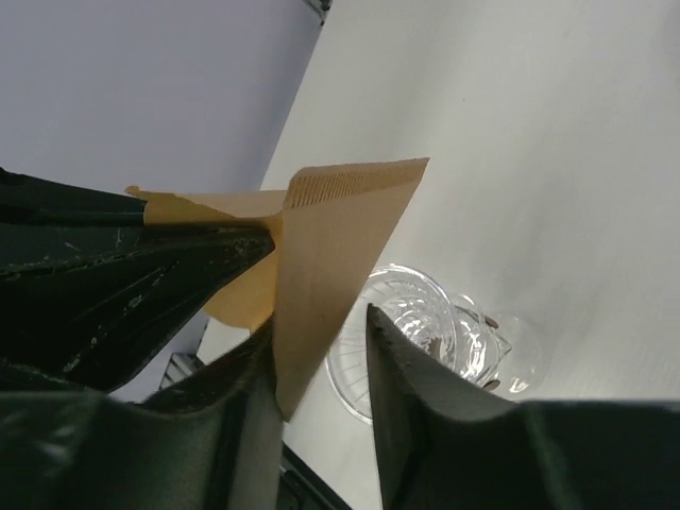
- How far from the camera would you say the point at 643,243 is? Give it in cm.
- 36.7 centimeters, roughly.
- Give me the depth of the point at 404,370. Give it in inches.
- 3.5 inches, roughly.
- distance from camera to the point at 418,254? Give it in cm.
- 51.1 centimeters or so.
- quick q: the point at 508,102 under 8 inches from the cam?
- No
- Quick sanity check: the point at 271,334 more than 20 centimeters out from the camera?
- No
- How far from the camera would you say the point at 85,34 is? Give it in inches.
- 22.1 inches or so.
